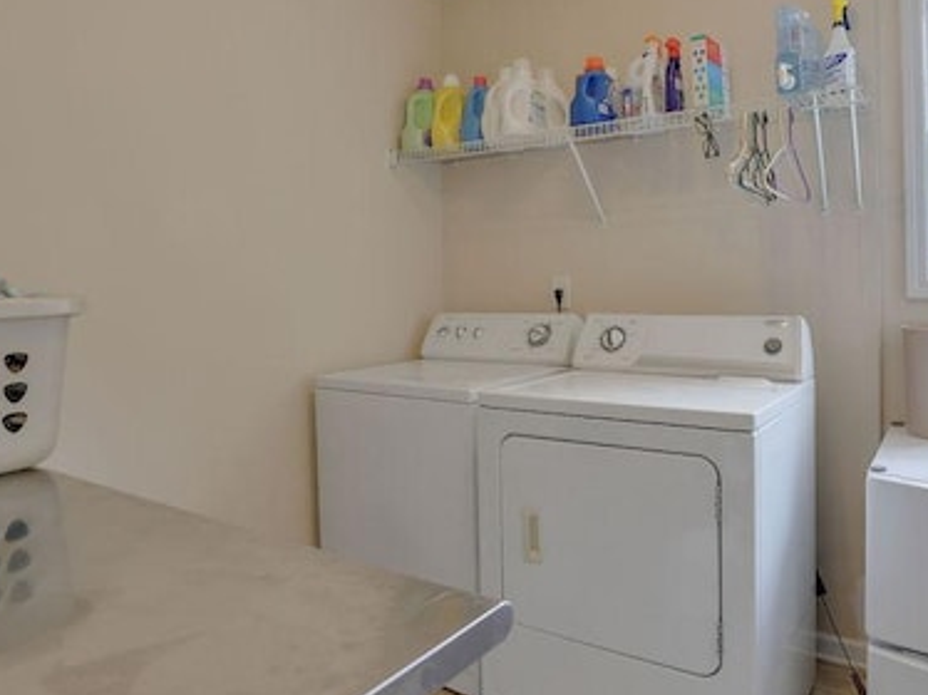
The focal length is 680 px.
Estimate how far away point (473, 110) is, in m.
2.518
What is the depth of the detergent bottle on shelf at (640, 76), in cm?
223.4
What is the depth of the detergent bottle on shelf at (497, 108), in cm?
242.4
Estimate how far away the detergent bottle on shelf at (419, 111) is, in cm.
259.8
